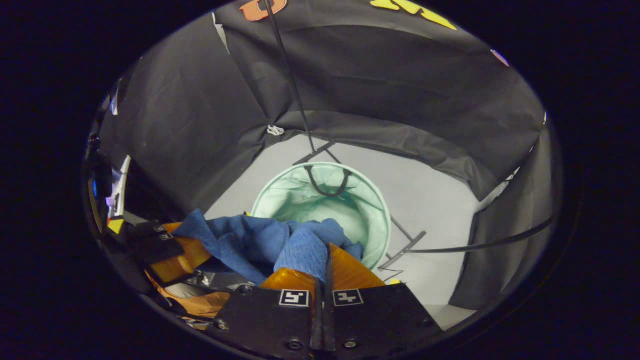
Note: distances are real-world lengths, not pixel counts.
Euclidean the point at (232, 130)–the point at (420, 197) ... 47.8 inches
lens-to-point at (216, 159) distance ... 36.2 inches
the point at (399, 196) z distance from camera ... 29.9 inches
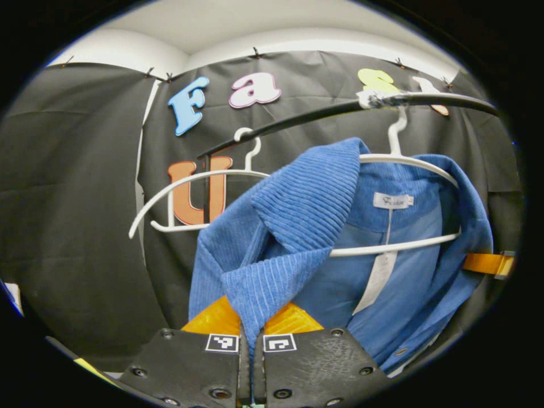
Euclidean the point at (208, 284)–the point at (166, 293) ... 32.5 inches
lens-to-point at (239, 155) distance ... 24.5 inches
the point at (166, 293) z distance from camera ... 26.8 inches
